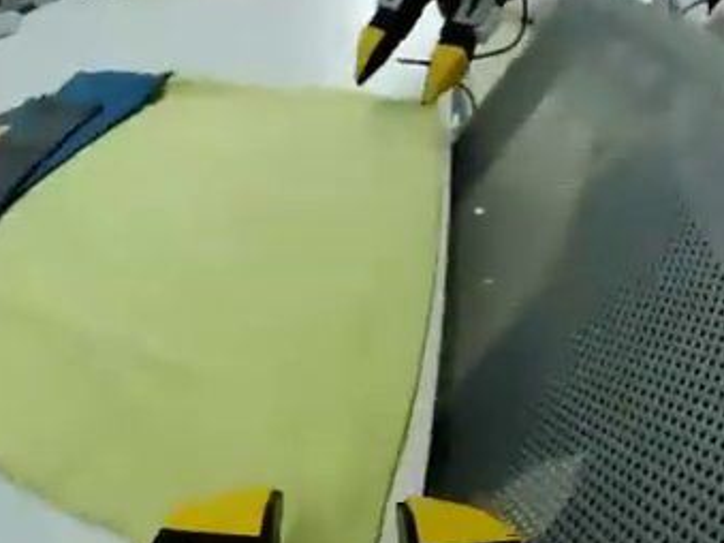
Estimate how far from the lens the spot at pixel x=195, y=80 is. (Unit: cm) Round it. 37cm
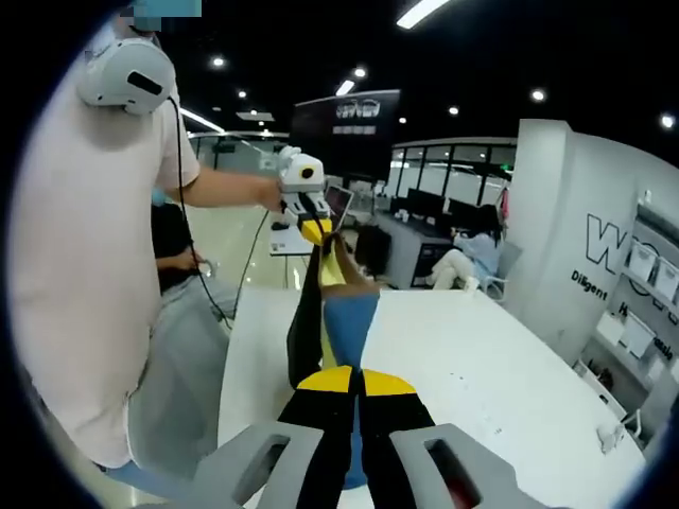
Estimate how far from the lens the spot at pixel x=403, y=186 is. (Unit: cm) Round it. 569cm
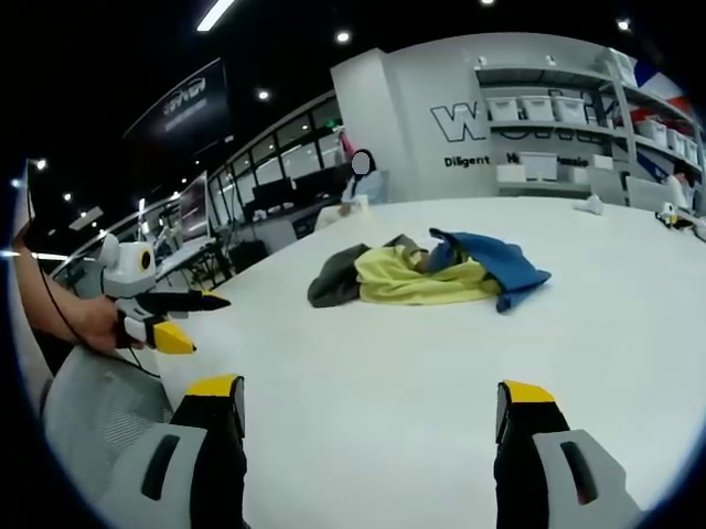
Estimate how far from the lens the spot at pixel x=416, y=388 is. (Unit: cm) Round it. 20cm
